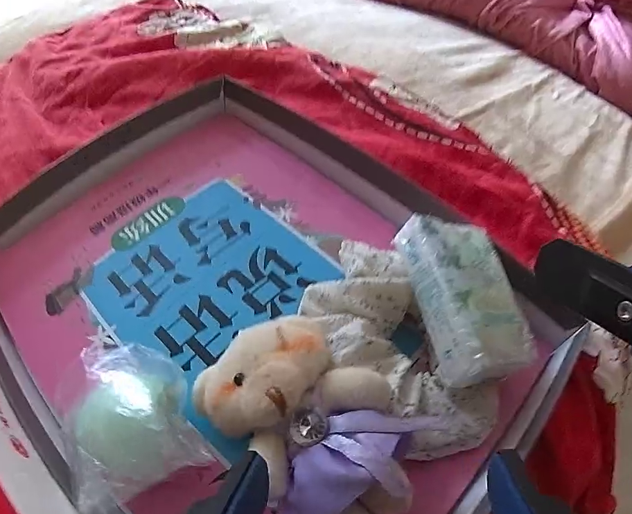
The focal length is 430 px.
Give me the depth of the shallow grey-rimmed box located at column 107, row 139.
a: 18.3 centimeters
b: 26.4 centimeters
b
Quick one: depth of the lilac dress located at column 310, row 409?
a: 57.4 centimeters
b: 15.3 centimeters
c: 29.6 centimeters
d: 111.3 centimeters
b
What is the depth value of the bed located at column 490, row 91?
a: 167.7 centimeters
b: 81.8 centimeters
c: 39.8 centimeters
c
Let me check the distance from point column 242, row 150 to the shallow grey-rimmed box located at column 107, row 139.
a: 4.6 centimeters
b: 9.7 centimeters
b
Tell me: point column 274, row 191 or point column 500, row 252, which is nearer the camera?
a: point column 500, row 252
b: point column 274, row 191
a
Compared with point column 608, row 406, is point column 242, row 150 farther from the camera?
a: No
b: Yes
b
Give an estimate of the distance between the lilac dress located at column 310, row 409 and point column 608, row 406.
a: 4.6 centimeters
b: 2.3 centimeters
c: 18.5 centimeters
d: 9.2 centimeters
c
